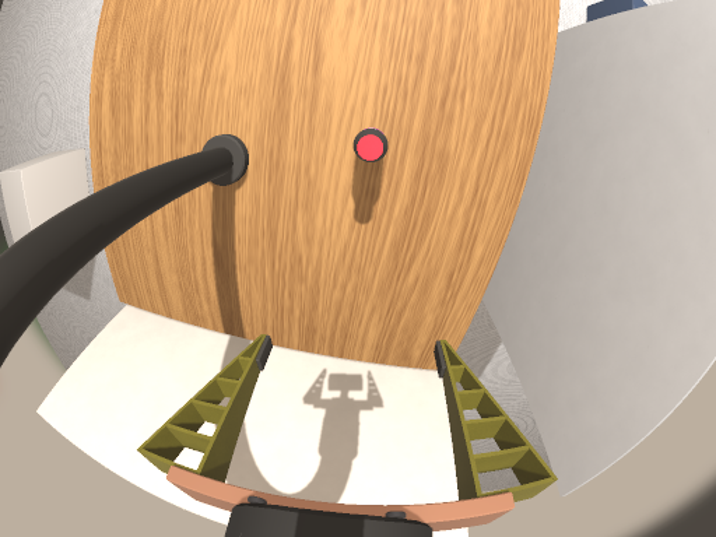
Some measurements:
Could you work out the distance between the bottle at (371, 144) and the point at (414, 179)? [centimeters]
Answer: roughly 15.3 cm
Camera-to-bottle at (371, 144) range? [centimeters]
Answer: roughly 30.4 cm
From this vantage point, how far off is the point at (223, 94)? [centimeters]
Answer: roughly 37.6 cm
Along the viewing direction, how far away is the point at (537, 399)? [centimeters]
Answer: roughly 55.3 cm
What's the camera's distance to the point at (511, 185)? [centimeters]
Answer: roughly 42.6 cm
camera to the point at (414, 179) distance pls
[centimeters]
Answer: roughly 43.7 cm
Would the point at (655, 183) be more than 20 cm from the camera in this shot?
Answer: yes
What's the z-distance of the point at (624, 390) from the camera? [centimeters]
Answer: roughly 30.9 cm
